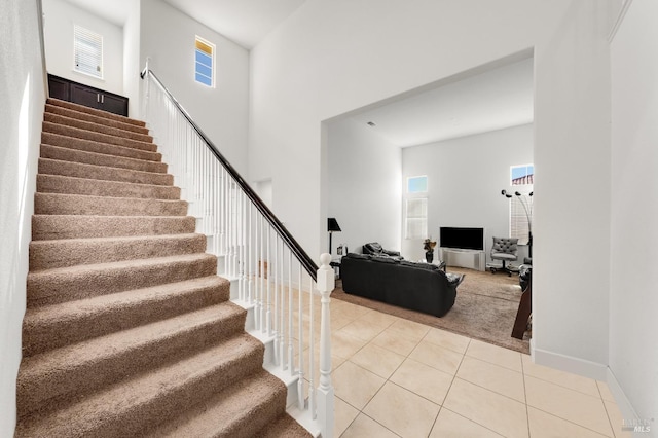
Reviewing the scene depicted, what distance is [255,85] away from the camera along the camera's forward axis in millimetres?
6156

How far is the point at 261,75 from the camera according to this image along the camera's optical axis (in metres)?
6.00

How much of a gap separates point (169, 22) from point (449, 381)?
7.62 metres

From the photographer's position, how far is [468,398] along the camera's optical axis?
207 centimetres

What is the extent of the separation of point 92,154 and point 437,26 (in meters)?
4.52

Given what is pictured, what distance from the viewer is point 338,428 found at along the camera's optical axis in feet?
5.81

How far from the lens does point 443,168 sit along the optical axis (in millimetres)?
8141

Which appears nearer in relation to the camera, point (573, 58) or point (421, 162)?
point (573, 58)

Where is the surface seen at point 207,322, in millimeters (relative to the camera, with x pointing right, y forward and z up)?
(-907, 1868, -770)

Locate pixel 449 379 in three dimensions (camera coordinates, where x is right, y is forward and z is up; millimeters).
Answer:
(1107, 2299, -1475)

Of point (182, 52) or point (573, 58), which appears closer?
point (573, 58)

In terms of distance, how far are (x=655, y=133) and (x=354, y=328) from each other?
10.4 ft

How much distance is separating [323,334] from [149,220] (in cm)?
211

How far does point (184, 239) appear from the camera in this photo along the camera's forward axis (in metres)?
2.49

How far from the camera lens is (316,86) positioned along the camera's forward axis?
473 cm

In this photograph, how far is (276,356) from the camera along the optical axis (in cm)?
198

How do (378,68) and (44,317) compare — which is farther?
(378,68)

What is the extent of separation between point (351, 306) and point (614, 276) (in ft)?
9.88

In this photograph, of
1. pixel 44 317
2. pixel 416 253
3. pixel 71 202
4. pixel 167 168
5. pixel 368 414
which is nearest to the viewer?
pixel 44 317

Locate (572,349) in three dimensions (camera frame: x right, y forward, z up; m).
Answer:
(2.35, 2.42, -1.26)

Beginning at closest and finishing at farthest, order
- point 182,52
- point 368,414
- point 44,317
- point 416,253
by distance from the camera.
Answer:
point 44,317
point 368,414
point 182,52
point 416,253

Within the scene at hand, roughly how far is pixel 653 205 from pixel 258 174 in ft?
19.1

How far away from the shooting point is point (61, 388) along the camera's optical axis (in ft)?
4.23
